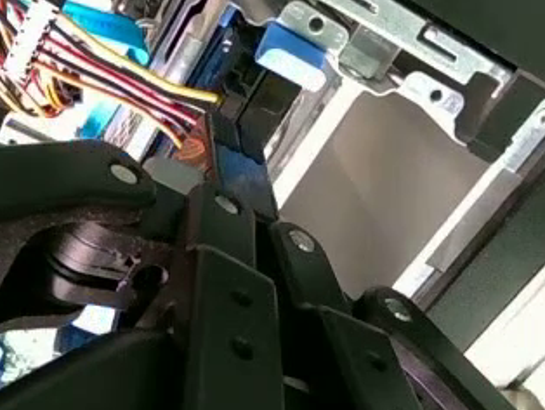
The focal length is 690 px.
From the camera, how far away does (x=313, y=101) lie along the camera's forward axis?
17.8cm

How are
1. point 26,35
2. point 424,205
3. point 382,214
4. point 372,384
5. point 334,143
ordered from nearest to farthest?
1. point 372,384
2. point 26,35
3. point 424,205
4. point 382,214
5. point 334,143

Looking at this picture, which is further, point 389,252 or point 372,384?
point 389,252

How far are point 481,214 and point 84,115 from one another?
198 mm

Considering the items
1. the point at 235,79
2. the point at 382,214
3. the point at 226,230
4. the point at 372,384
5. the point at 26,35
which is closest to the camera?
the point at 372,384

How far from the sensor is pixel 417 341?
12.0 cm

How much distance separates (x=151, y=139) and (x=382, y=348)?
0.10m

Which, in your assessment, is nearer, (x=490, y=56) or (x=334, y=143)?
(x=490, y=56)

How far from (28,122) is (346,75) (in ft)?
0.64

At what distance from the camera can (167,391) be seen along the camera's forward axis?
0.08 m

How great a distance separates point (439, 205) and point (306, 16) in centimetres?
8.6

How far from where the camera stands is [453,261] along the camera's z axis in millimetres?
186

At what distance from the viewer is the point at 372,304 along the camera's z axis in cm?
12.6

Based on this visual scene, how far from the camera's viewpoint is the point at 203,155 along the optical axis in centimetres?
15.0

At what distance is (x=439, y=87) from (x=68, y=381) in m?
0.13

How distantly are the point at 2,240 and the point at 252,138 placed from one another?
7.9cm

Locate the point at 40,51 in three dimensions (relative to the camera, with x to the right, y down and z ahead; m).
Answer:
(-0.052, -0.034, 0.148)

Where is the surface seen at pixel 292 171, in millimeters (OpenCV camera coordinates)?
(5, -9, 184)

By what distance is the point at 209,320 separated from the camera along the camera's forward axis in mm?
85

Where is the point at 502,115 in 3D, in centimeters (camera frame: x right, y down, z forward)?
(5.3, -2.1, 16.9)

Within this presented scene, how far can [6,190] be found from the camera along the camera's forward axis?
0.293ft

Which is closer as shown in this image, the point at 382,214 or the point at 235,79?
the point at 235,79

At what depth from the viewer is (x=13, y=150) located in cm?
9.8
